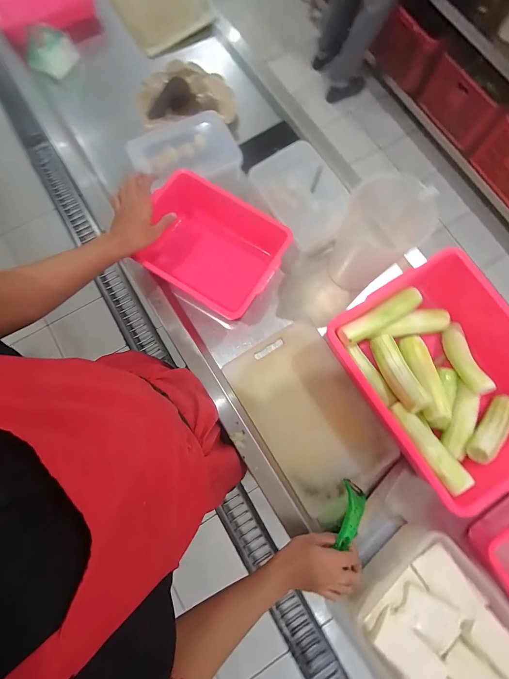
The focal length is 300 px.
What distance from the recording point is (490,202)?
1.615 meters

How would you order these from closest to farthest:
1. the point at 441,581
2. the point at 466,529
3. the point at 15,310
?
the point at 15,310
the point at 441,581
the point at 466,529

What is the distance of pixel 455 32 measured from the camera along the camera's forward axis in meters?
1.417

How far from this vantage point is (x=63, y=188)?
1.757 m

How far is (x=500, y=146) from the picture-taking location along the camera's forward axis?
143.8 centimetres

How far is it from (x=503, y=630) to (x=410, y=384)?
16.14 inches

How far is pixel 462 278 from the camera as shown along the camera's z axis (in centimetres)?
59.4

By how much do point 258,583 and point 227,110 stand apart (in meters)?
1.037

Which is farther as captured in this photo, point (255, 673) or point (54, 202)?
point (54, 202)

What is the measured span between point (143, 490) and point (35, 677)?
0.432 ft

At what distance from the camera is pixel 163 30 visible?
0.896 meters

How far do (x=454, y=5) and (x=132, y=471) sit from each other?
2.165 metres

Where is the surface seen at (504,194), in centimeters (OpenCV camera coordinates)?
(129.1, -74.8, 154.4)

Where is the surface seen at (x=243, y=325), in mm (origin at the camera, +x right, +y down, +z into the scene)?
(-25, -33, 686)

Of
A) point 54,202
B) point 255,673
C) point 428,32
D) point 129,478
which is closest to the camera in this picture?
point 129,478

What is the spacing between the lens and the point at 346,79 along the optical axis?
1.834 metres

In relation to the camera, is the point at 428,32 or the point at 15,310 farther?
the point at 428,32

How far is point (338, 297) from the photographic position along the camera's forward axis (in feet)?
2.330

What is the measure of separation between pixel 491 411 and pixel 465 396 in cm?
6.2

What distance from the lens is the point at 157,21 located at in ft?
2.902

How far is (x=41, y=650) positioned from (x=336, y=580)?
478 millimetres

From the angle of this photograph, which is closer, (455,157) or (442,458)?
(442,458)

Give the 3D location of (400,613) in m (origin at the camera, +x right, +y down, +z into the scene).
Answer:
(0.237, 0.445, 0.486)
